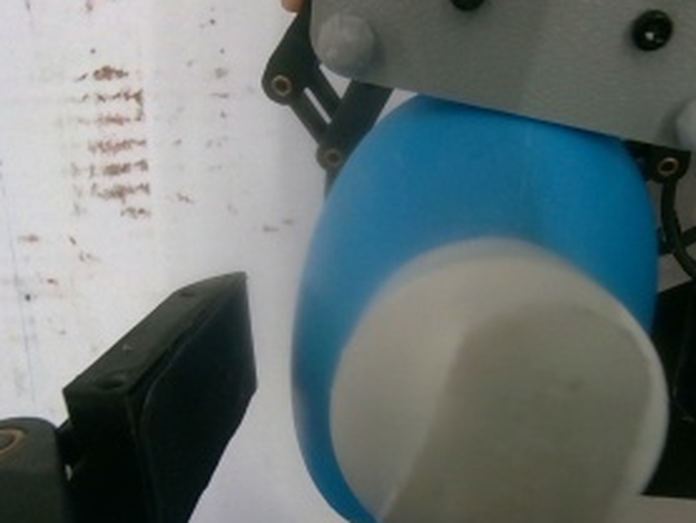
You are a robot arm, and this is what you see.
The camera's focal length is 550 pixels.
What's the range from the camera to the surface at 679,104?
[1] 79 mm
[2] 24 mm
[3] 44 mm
1
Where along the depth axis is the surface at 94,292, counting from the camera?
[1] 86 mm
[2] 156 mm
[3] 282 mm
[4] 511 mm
3
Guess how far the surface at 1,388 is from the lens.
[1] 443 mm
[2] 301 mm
2
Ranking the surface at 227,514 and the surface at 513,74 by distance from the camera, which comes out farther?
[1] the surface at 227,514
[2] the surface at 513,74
1
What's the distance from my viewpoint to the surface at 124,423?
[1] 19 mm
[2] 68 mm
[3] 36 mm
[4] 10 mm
2
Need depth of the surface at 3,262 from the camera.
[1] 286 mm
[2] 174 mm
1
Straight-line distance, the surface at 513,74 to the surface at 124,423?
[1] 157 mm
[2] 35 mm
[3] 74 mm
3
